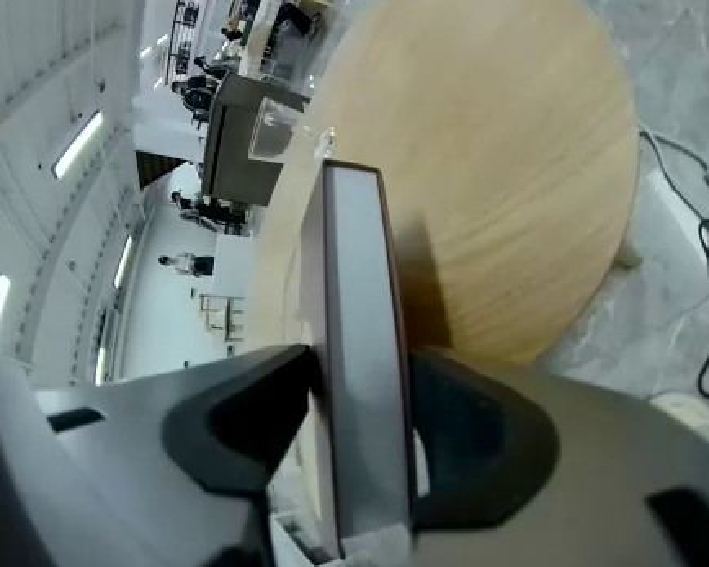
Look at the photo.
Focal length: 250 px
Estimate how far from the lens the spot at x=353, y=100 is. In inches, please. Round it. Looks like 10 in.
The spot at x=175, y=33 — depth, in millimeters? Around 3131 mm.
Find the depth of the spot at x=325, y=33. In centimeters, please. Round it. Around 160 cm.
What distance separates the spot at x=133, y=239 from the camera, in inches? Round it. It's roughly 171 in from the lens.
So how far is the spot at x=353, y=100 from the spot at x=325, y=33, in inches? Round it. It comes to 100 in.
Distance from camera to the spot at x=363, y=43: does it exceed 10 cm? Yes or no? yes
